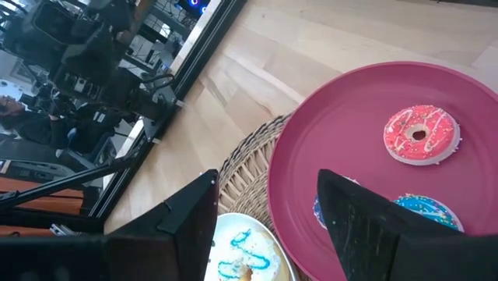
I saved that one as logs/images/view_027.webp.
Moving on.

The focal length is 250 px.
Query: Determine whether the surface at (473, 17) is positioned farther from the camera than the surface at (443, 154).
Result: yes
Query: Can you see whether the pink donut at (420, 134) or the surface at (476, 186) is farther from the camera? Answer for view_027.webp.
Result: pink donut at (420, 134)
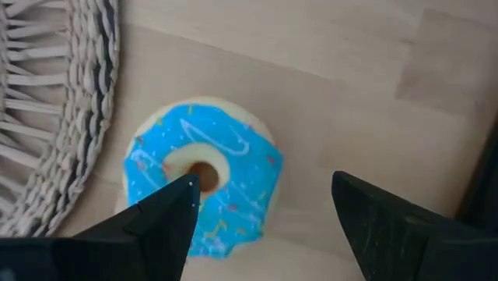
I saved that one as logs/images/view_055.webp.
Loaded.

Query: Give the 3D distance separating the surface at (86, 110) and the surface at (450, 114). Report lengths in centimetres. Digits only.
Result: 18.9
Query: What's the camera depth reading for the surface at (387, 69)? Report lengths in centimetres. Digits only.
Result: 12.7
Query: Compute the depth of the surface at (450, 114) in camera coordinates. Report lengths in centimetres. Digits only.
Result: 12.5
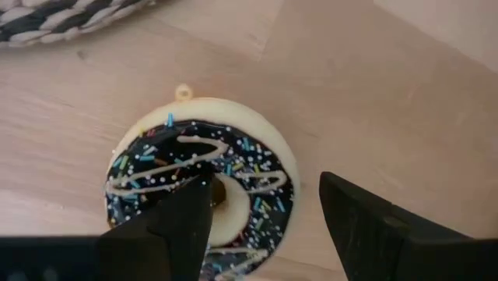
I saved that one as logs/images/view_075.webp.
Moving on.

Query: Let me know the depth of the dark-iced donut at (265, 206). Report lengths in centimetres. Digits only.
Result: 10.1
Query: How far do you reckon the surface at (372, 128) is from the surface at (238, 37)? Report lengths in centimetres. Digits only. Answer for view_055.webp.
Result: 8.4
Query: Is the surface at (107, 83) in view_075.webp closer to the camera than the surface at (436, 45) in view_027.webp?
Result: yes
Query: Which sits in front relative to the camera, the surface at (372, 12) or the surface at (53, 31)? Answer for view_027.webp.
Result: surface at (372, 12)
